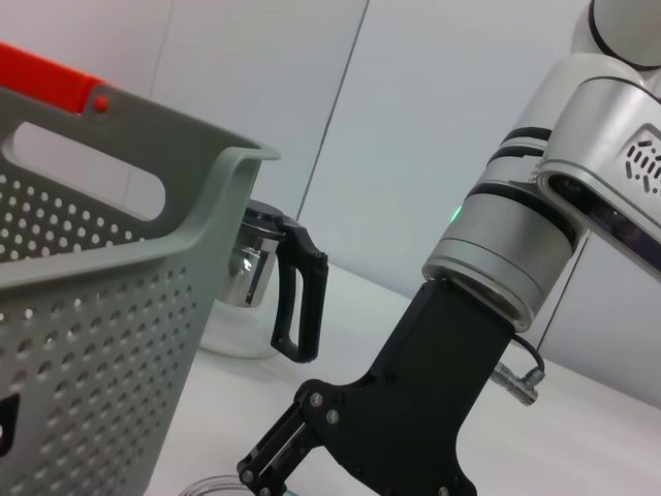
nearer item, point 32,19 vs point 363,136 ... Point 32,19
lens-to-point 80,43 distance ... 19.0 in
point 540,53 z-depth ... 31.1 in
camera depth of point 287,235 ... 19.6 in
point 80,43 → point 540,53 length ... 21.9 in
depth reading for point 238,266 ... 20.0 in
estimated depth of point 506,473 ... 19.1 in
